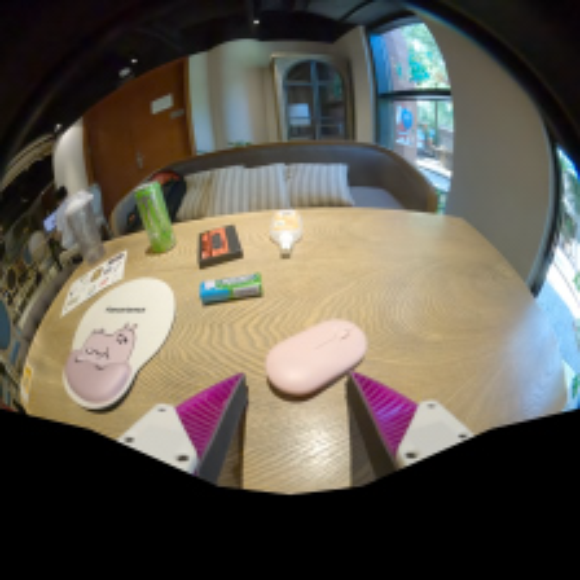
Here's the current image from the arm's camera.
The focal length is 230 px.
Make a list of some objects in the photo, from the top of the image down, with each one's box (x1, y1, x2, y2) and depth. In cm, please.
gray sofa: [109, 142, 438, 236]; 120.3 cm
striped pillow: [287, 163, 355, 207]; 106.7 cm
striped pillow: [207, 163, 290, 218]; 108.3 cm
striped pillow: [176, 171, 215, 220]; 123.7 cm
green can: [135, 181, 176, 254]; 33.9 cm
small clear bottle: [269, 210, 303, 256]; 38.8 cm
black orange cassette tape: [199, 225, 243, 269]; 38.2 cm
green blue battery pack: [199, 272, 262, 303]; 28.3 cm
pink computer mouse: [267, 318, 368, 396]; 19.6 cm

